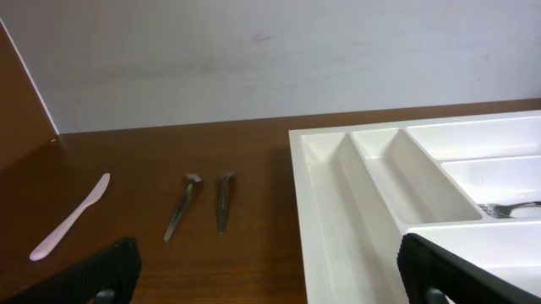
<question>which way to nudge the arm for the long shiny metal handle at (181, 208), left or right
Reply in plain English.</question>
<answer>Left, that's it.</answer>
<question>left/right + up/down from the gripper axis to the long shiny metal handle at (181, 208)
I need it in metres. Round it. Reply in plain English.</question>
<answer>The gripper should go 0.12 meters left and 0.16 meters down.</answer>
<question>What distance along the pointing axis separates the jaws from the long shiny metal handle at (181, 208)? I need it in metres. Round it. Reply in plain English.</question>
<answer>Approx. 0.24 meters.</answer>
